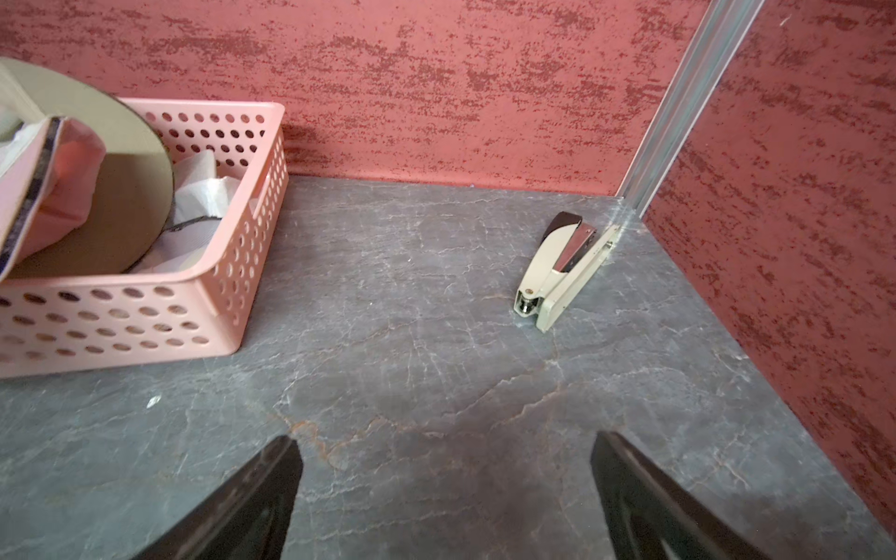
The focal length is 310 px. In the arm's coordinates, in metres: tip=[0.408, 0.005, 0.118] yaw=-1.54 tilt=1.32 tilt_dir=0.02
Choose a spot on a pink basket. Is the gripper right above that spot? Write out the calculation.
Pink basket: at (76, 323)
Where the gripper would land: (432, 541)
Error right in the image ≈ -0.206 m
Error up in the image ≈ 0.076 m
Image right, in the arm's axes = (cos(yaw), sin(yaw)) = (cos(-1.54), sin(-1.54)) = (0.031, -1.000)
Image up, in the arm's axes = (-sin(yaw), cos(yaw)) = (1.000, 0.031)
Move = error right × image right + error up × image up = -0.206 × (0.031, -1.000) + 0.076 × (1.000, 0.031) = (0.070, 0.208) m
New position = tip + move = (0.408, 0.005) + (0.070, 0.208) = (0.478, 0.213) m
Length of the move = √(0.070² + 0.208²) = 0.219 m
Lined up (within 0.02 m)? 0.219 ≥ 0.02, so no
